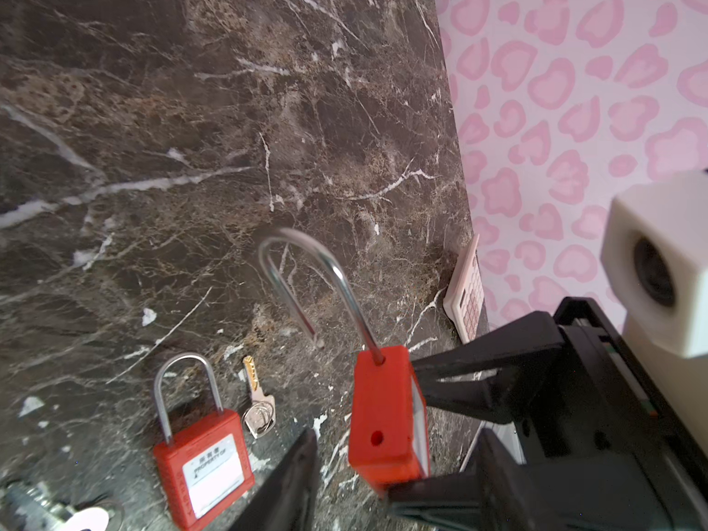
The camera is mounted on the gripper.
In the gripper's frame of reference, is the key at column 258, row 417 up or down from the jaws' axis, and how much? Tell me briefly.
The gripper should go 3.7 inches down.
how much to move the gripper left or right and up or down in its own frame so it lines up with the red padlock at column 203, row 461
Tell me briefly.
Go 4.1 inches left and 3.0 inches down.
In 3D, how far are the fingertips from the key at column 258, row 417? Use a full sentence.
The fingertips are 6.2 inches from the key at column 258, row 417.
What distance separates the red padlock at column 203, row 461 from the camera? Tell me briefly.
I'd estimate 6.6 inches.
